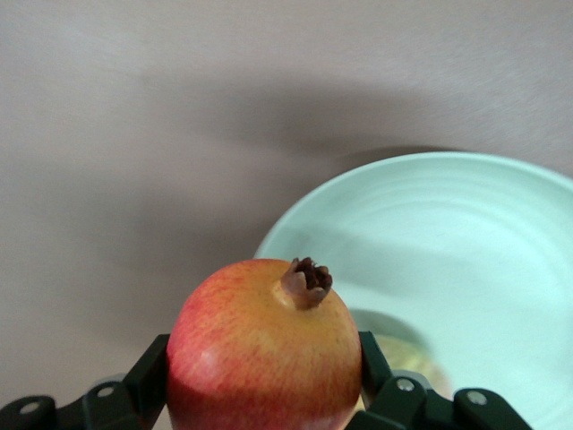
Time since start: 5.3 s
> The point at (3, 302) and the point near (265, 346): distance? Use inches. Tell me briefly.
About 14.0in, straight-line.
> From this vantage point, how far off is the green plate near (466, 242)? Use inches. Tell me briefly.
Roughly 7.8in from the viewpoint.
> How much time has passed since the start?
5.3 seconds have passed since the start.
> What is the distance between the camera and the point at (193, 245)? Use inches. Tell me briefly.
About 10.0in from the camera.
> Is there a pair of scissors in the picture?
No, there isn't.
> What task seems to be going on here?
The gripper seems to be picking up or placing a pomegranate near a pale green dish.
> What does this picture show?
A black gripper is around a red and yellow pomegranate, with a pale green dish behind it on a plain greyish surface.
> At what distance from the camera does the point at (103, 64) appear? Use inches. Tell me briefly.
About 9.2in from the camera.
